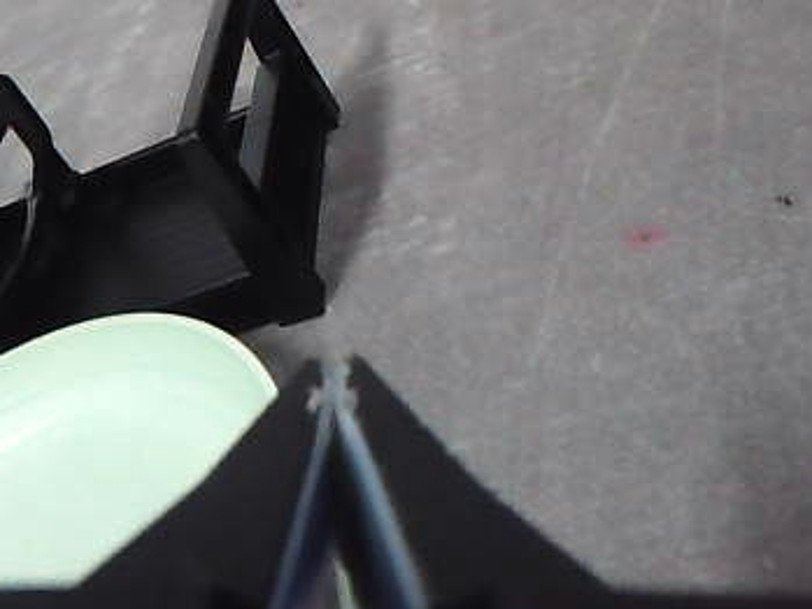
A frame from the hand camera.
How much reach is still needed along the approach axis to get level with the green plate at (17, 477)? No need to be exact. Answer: 7in.
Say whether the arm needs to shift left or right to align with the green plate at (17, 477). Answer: Left.
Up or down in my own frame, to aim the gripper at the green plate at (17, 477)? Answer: Down.
